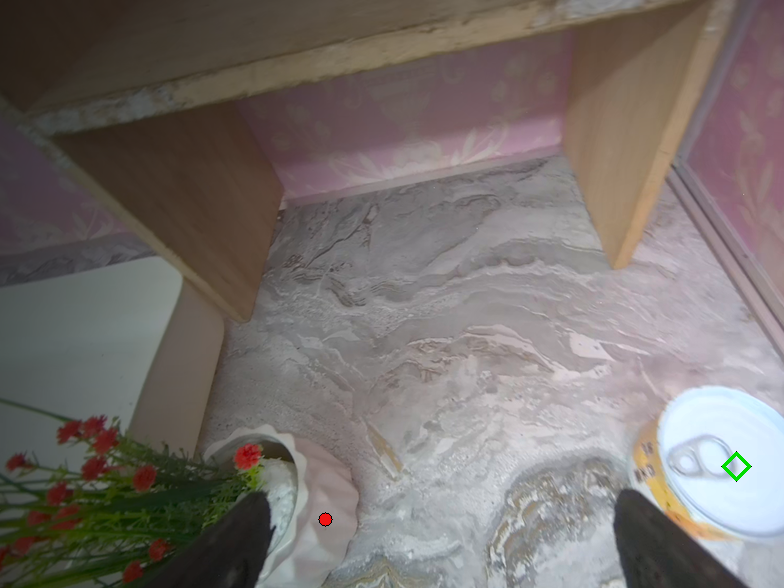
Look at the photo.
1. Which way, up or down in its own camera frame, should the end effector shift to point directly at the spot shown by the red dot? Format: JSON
{"result": "down"}
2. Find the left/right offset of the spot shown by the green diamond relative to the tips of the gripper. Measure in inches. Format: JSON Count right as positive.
{"right_in": 6.3}
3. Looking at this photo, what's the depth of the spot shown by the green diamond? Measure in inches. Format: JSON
{"result_in": 7.6}
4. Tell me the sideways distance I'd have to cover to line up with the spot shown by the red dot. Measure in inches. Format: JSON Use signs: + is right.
{"right_in": -2.7}
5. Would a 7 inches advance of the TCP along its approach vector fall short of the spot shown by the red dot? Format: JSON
{"result": false}
